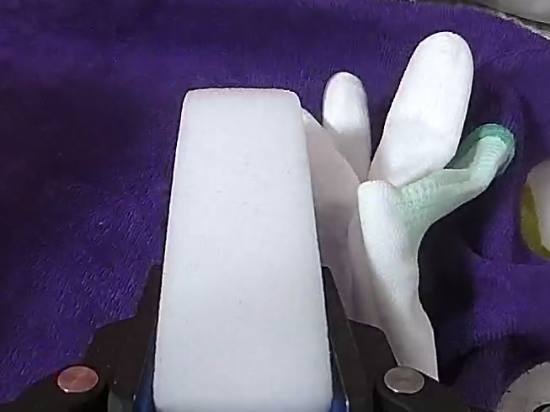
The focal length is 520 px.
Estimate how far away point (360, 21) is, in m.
0.19
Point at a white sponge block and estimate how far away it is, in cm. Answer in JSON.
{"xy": [241, 334], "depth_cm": 8.4}
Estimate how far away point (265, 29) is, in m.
0.21
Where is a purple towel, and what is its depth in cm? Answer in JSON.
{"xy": [17, 232], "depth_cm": 19.4}
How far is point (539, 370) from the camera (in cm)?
14.0
